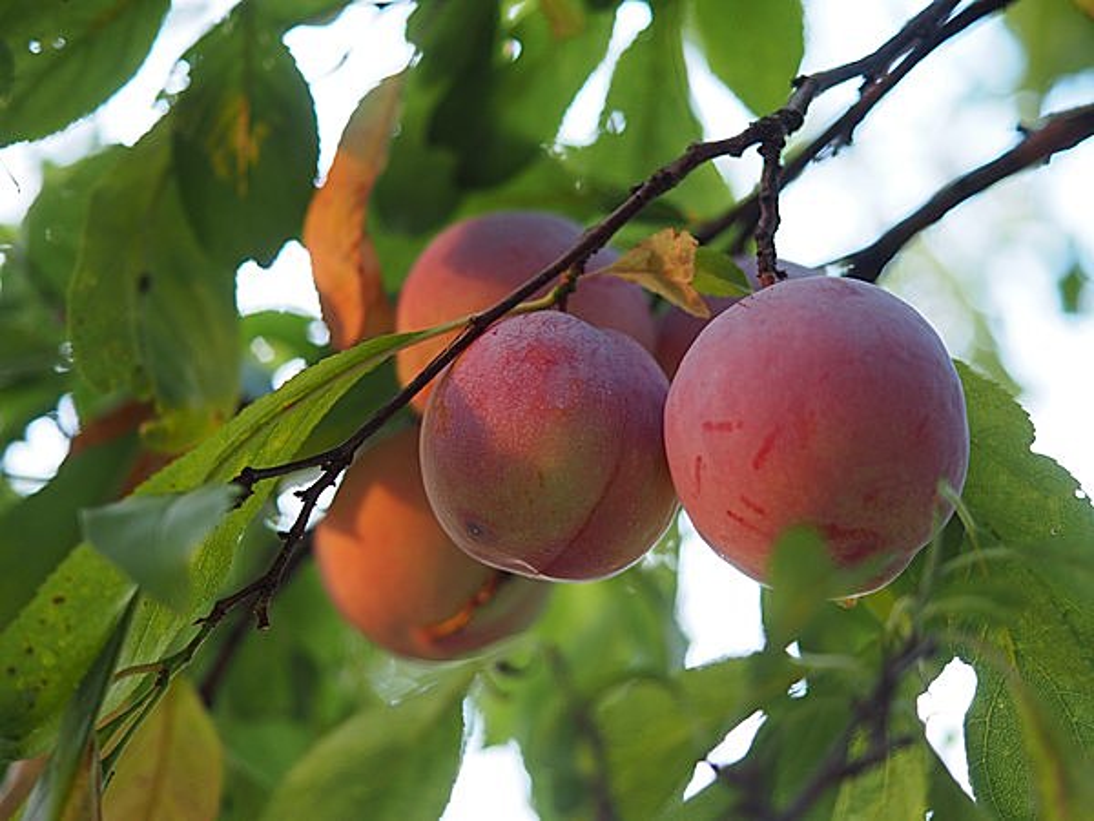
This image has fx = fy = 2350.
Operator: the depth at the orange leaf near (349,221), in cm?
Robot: 49.5 centimeters.
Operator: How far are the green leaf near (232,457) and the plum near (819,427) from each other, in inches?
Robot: 4.1 inches.
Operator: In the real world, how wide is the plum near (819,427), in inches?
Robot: 1.8 inches.
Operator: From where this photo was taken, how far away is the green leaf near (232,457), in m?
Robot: 0.394 meters.
